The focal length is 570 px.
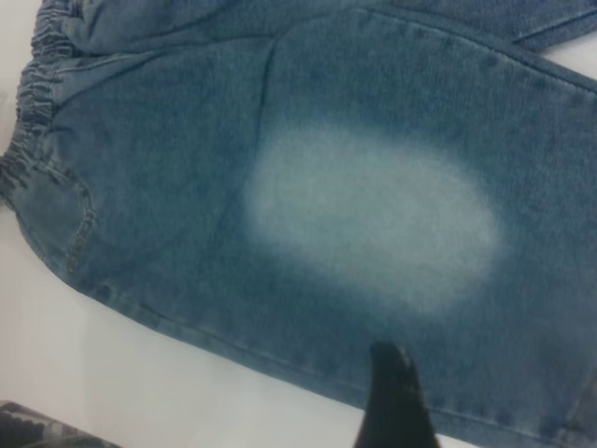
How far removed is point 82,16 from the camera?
0.48m

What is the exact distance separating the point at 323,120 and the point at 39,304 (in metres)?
0.28

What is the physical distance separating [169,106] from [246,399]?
0.714 feet

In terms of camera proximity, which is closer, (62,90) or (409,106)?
(409,106)

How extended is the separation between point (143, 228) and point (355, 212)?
6.65 inches

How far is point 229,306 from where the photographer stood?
0.38 m

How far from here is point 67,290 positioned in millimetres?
458

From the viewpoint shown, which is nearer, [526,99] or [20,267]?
[526,99]

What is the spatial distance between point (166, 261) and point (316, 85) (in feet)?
0.54

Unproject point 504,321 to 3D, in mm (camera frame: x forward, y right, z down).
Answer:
(301, 111, 49)

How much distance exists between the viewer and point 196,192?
40.4 centimetres

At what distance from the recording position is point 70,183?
0.46 meters

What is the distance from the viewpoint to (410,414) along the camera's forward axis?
96mm

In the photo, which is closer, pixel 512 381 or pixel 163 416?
pixel 512 381

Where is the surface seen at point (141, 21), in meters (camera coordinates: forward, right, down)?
(0.445, -0.118, -0.162)

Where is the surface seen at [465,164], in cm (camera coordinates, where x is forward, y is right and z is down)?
(32.0, 9.6, -3.6)

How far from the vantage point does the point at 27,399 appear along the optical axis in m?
0.46

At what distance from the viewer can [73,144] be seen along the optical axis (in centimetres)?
46.6

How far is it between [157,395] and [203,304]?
76mm

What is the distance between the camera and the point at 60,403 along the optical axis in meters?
0.45
